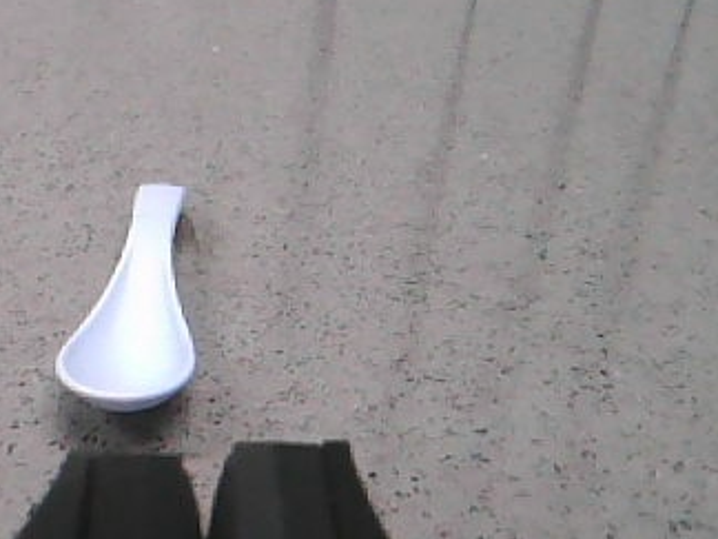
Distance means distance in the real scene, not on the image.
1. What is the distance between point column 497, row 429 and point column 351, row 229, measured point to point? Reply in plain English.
The Euclidean distance from point column 497, row 429 to point column 351, row 229 measures 11.9 cm.
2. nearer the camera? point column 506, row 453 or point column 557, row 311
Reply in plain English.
From the camera's viewpoint, the closer of point column 506, row 453 and point column 557, row 311 is point column 506, row 453.
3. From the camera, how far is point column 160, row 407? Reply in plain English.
Point column 160, row 407 sits 29.7 cm from the camera.
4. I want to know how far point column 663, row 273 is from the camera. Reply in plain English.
Judging by eye, point column 663, row 273 is 39.7 cm from the camera.
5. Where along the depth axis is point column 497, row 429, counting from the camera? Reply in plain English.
In this image, the depth of point column 497, row 429 is roughly 30.7 cm.
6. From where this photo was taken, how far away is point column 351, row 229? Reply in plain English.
In this image, the depth of point column 351, row 229 is roughly 40.4 cm.
